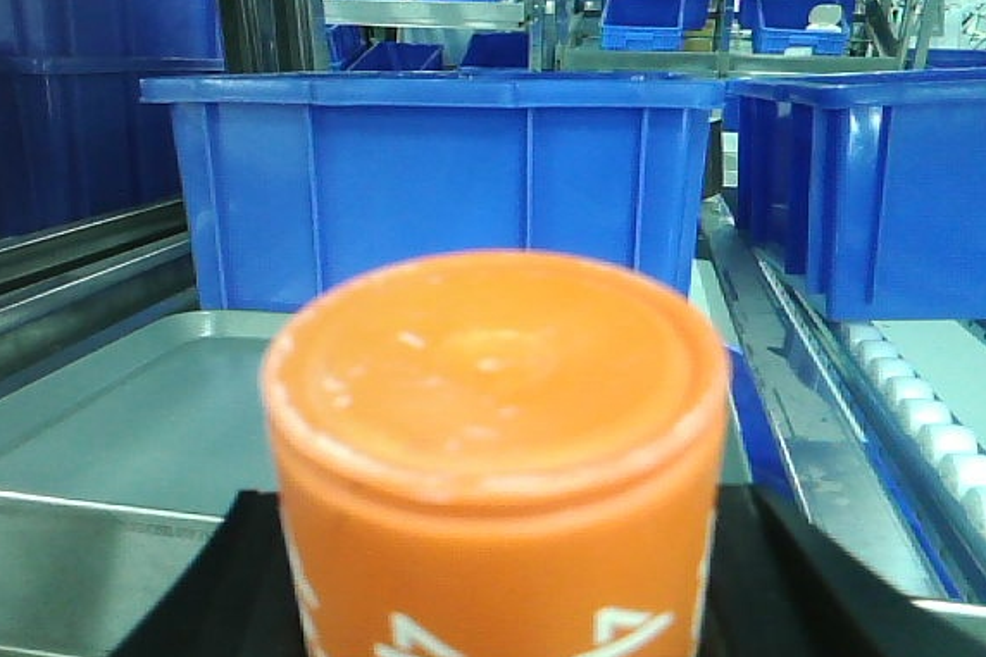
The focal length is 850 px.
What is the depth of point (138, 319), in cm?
63.7
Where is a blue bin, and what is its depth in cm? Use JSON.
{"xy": [442, 185], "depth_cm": 53.7}
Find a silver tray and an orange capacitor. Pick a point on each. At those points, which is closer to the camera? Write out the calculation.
Silver tray: pixel (114, 426), depth: about 44.5 cm
Orange capacitor: pixel (495, 497), depth: about 6.8 cm
Depths: 6.8 < 44.5
Closer to the camera: orange capacitor
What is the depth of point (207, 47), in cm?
102.5
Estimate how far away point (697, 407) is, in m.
0.07
